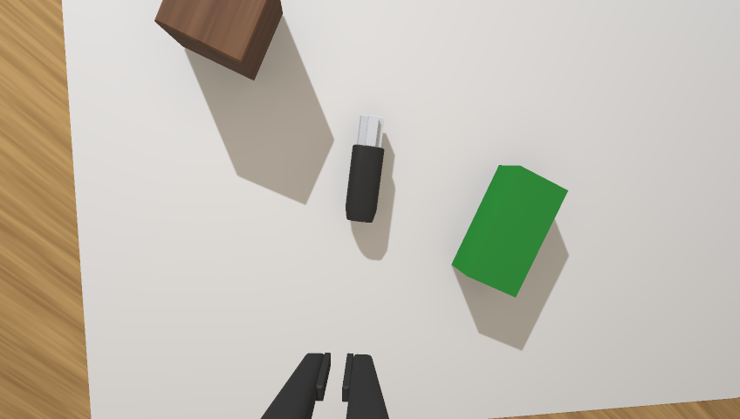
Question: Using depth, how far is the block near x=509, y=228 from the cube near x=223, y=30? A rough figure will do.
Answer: about 16 cm

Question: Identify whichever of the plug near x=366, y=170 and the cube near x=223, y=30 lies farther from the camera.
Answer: the plug

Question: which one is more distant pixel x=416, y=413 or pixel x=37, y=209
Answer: pixel x=416, y=413

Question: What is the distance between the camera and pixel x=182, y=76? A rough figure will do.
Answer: about 19 cm

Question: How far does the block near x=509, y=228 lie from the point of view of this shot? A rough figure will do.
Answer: about 20 cm

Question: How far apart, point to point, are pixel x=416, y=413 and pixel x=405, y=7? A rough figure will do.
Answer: about 23 cm

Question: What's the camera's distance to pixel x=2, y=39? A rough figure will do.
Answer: about 17 cm

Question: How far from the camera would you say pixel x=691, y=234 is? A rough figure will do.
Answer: about 24 cm

